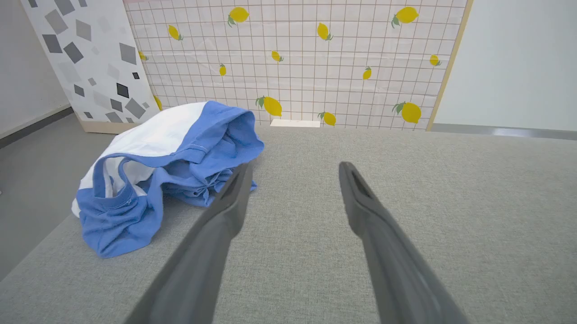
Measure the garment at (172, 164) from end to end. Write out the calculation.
True span ≈ 25.8 cm
Edges: (81, 222), (252, 114)
Span in the image = √((252 − 81)² + (222 − 114)²) = 202 px
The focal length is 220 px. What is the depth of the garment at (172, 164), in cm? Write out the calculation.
Depth = focal length × true span / span in the image = 220 × 25.8 / 202 = 28.1 cm
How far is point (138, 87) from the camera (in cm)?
101.6
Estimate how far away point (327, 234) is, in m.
0.247
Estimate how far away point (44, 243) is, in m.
0.268
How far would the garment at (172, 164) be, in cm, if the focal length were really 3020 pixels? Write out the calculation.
Depth = focal length × true span / span in the image = 3020 × 25.8 / 202 = 385.7 cm
